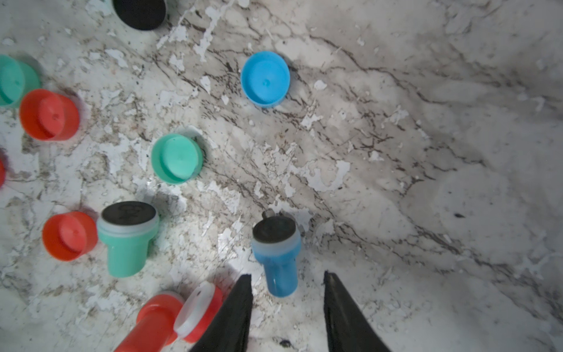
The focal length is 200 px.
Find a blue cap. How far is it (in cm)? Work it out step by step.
Position in the image: (264, 75)
Endpoints: (240, 79), (290, 79)
Size in the image = 290 - 240 = 50 px
Actual size ≈ 2.8 cm
Depth = focal length × actual size / size in the image = 200 × 2.8 / 50 = 11.2 cm
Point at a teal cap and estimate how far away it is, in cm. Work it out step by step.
Position in the image: (176, 155)
Endpoints: (153, 167), (200, 147)
Size in the image = √((200 - 153)² + (167 - 147)²) = 51 px
Actual size ≈ 2.9 cm
Depth = focal length × actual size / size in the image = 200 × 2.9 / 51 = 11.4 cm
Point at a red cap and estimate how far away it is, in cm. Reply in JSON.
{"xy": [69, 230], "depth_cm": 12.1}
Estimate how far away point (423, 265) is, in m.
0.121
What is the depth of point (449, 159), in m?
0.116
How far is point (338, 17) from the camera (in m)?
0.111
